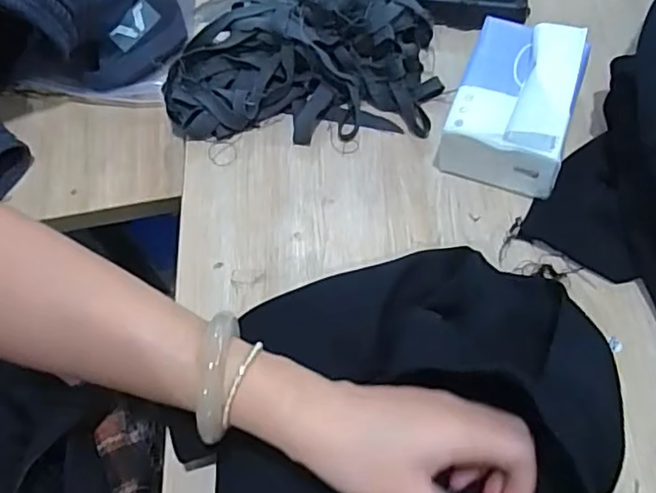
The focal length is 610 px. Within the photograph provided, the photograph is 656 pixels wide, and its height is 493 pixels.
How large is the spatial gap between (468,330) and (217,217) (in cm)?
20.9

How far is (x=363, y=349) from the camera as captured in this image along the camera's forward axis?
0.365m

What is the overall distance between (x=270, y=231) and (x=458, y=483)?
0.717 ft

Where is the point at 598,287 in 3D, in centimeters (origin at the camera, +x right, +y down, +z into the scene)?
(19.1, 2.9, 42.3)

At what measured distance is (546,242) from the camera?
0.438 meters

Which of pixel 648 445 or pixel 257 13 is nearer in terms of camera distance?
pixel 648 445

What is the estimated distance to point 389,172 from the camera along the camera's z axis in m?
0.478

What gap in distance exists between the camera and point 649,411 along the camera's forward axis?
1.274 feet

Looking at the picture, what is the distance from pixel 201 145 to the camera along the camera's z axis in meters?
0.501

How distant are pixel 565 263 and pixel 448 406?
163 mm

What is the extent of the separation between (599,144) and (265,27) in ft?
0.925

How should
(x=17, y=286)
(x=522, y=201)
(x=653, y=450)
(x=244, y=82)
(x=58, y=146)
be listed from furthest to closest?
(x=58, y=146) → (x=244, y=82) → (x=522, y=201) → (x=653, y=450) → (x=17, y=286)

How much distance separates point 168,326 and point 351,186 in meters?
0.202

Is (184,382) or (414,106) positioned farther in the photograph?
(414,106)

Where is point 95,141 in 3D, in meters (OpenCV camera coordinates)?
(-0.216, -0.098, 0.571)

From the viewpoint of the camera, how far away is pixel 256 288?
17.50 inches

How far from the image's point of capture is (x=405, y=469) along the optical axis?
1.033 feet

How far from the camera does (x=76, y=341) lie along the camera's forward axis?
32.2cm

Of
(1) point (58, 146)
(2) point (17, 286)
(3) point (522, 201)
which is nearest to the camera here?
(2) point (17, 286)

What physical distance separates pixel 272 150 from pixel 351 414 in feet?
0.806

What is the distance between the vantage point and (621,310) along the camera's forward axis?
0.418 meters

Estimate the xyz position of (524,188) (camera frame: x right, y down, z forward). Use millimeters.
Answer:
(148, -44, 452)

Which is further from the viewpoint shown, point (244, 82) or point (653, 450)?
point (244, 82)
